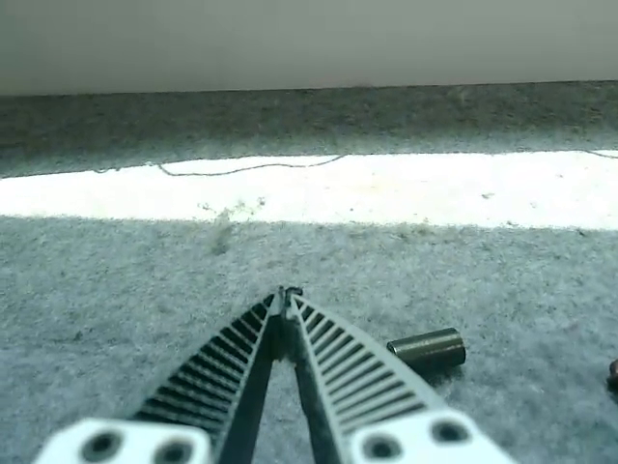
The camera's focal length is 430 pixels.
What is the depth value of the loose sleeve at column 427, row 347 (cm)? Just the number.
21.0
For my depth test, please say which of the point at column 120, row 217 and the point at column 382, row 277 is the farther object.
point at column 120, row 217
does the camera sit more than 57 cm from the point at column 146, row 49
no
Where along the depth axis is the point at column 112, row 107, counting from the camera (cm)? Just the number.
43.4
